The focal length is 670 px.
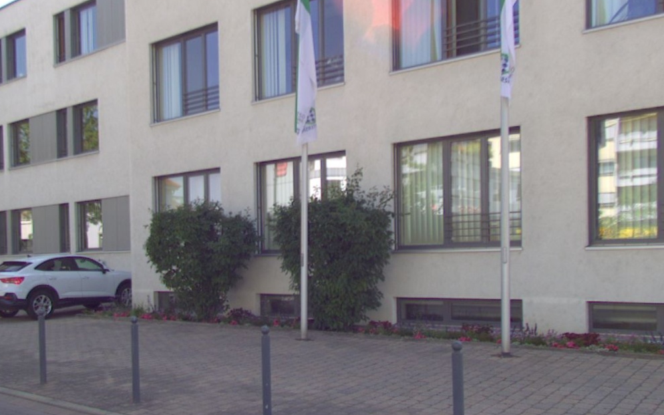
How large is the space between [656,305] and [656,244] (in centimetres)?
88

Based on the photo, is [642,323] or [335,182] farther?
[335,182]

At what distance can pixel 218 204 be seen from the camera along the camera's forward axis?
15.8 meters

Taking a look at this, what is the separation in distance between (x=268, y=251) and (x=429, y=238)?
11.6 feet

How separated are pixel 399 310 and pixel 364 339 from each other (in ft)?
5.64

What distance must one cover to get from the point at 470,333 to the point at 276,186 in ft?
19.2

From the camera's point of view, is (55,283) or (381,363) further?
(55,283)

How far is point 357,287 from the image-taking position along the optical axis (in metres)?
11.5

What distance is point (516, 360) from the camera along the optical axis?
345 inches

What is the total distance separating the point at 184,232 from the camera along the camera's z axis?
42.3 feet

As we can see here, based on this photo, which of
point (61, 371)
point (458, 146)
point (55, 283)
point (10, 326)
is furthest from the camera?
point (55, 283)

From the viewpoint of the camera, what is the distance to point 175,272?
1387 cm

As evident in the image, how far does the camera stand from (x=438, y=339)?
10452 millimetres

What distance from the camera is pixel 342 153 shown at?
1344 cm

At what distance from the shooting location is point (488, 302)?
11607 mm

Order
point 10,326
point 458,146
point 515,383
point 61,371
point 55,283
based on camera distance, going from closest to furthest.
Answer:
point 515,383
point 61,371
point 458,146
point 10,326
point 55,283

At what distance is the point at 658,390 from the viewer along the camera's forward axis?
7.09 metres

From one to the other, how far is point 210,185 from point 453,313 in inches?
264

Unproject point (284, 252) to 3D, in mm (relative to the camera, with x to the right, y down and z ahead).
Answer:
(-853, 794, 11881)

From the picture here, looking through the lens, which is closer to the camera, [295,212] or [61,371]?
[61,371]

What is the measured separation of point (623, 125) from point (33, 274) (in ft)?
42.0

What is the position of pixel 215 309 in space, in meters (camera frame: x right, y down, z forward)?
(-2.45, 2.07, 13.74)

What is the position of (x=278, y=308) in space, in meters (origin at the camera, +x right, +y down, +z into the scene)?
(-1.26, 2.29, 15.47)
